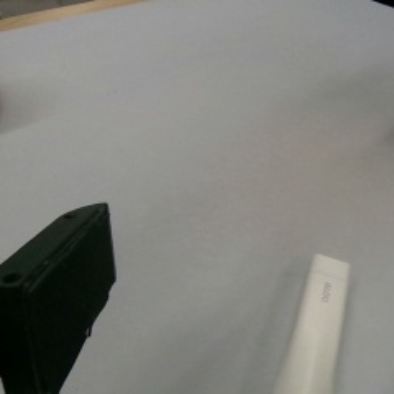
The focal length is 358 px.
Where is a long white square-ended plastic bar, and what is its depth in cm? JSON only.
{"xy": [314, 329], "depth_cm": 14.9}
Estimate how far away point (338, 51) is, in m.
0.393
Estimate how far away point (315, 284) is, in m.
0.164
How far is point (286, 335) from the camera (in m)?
0.168
